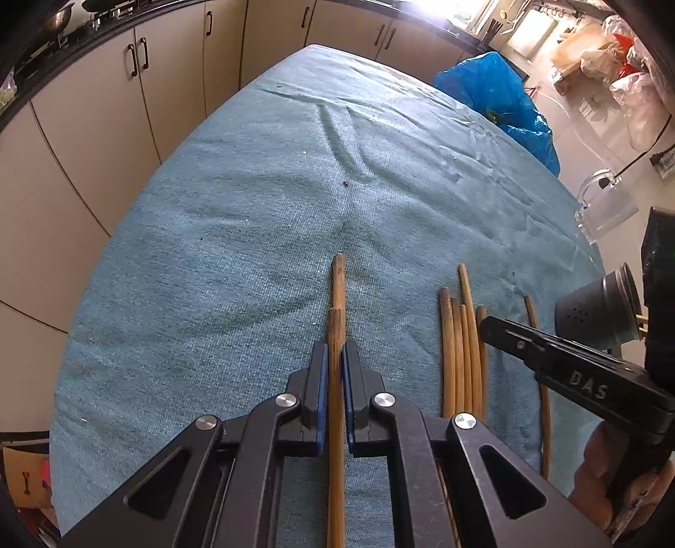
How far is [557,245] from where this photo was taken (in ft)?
0.841

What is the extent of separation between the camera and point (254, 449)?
0.178 feet

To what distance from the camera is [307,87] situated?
0.748 ft

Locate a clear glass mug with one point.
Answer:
[603, 207]

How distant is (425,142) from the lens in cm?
23.8

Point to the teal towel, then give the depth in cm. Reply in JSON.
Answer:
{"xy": [253, 202], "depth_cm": 15.4}

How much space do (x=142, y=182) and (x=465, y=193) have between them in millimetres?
1105

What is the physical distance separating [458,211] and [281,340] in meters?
0.184

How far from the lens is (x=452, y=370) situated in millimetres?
144

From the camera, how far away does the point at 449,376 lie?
0.142 m

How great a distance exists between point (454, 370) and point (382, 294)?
6.8 cm

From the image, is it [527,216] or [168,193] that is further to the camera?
[527,216]

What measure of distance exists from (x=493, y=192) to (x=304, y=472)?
1.024 ft

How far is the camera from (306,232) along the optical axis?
15.7cm

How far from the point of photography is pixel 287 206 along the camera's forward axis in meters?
0.160

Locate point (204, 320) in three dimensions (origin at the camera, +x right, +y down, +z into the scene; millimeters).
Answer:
(-67, 20, 120)

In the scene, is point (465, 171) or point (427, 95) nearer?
point (465, 171)

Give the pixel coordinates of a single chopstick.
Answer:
[546, 428]

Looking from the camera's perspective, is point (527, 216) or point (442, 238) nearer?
point (442, 238)

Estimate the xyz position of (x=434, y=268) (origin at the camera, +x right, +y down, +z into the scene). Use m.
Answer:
(0.070, -0.010, 0.174)
